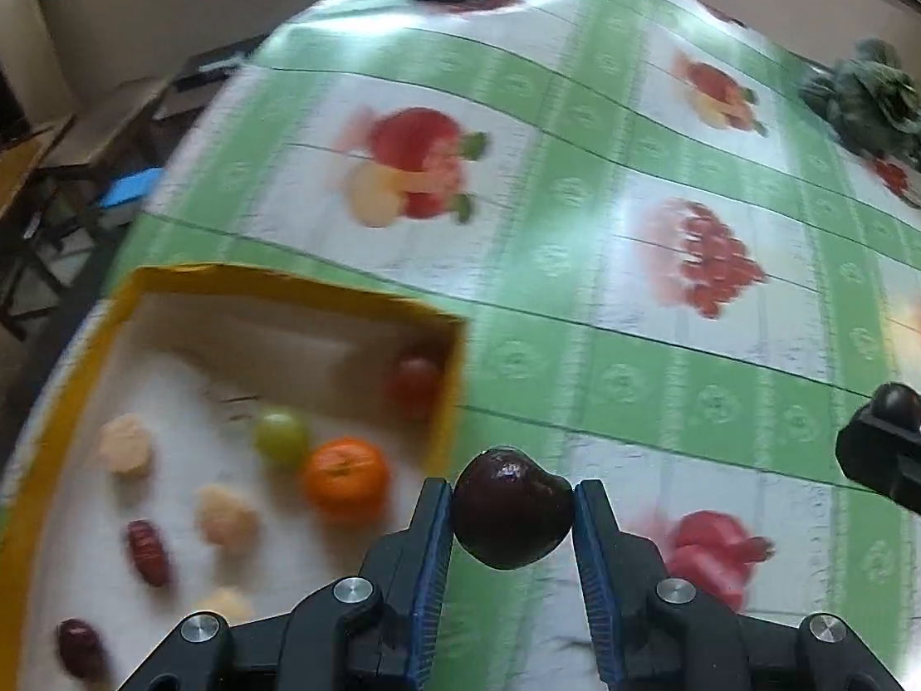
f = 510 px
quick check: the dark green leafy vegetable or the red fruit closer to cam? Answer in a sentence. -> The red fruit sits closer.
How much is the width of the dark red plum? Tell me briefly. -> The dark red plum: about 2.9 cm.
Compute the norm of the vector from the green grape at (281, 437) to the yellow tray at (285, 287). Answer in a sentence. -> The distance is about 6.5 cm.
